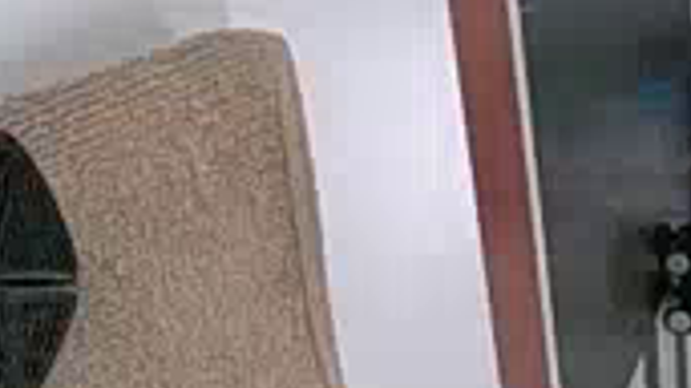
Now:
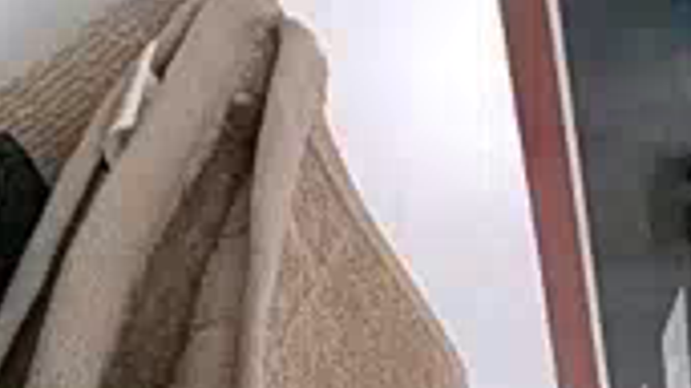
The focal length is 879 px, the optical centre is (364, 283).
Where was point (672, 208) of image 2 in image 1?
[634, 275]
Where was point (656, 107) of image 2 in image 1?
[619, 179]
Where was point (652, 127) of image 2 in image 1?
[615, 199]
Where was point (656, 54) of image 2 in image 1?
[620, 128]
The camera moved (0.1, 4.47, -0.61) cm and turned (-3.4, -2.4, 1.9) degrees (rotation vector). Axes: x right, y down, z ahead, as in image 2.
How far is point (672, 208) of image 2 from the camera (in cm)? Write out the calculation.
In image 1: (634, 275)
Lens distortion: small
Without the rotation = (634, 275) rotated by (3.4, 2.4, -1.9) degrees = (674, 213)
Parallax in y = 213 − 208 = 5 px, too small to triangulate
Estimated depth ≈ 464.5 cm
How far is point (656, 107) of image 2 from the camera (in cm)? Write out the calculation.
In image 1: (619, 179)
Lens distortion: small
Without the rotation = (619, 179) rotated by (3.4, 2.4, -1.9) degrees = (657, 115)
Parallax in y = 115 − 107 = 8 px, too small to triangulate
Estimated depth ≈ 431.3 cm
